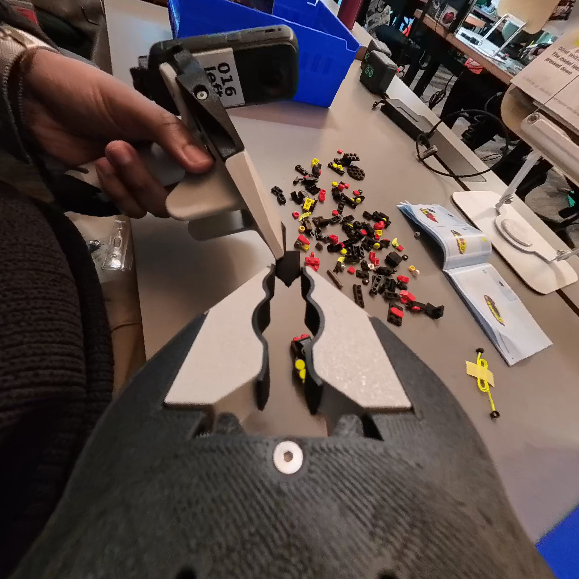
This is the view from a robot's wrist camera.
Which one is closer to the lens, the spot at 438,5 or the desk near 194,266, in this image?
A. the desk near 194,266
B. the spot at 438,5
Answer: A. the desk near 194,266
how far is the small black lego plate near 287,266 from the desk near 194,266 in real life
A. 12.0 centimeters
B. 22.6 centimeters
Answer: A. 12.0 centimeters
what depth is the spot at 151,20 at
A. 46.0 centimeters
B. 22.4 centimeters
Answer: A. 46.0 centimeters
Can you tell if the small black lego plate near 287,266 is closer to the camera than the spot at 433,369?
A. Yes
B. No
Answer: A. Yes
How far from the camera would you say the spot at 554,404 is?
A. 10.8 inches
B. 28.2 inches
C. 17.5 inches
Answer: A. 10.8 inches
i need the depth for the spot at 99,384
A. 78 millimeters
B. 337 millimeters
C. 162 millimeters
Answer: C. 162 millimeters
